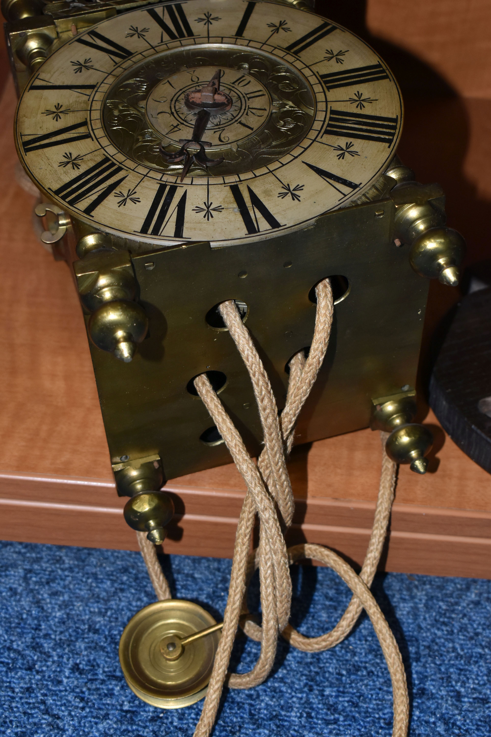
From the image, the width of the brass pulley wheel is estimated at 0.05 m.
